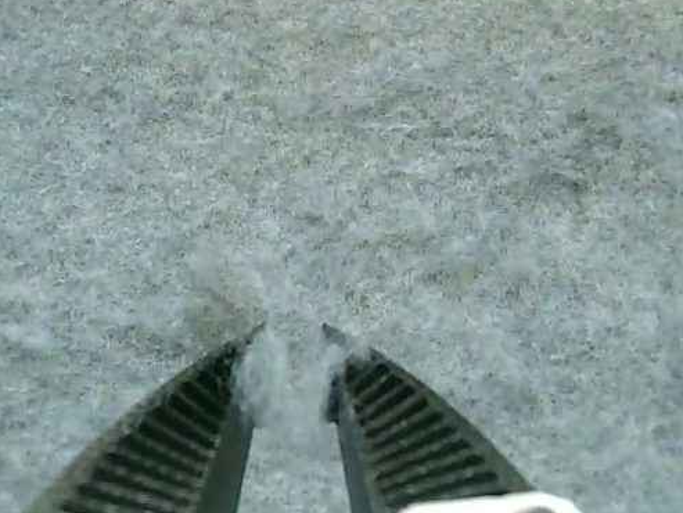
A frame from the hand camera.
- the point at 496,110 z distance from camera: 0.201 meters
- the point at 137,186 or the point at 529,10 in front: the point at 137,186
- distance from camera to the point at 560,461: 0.163 meters
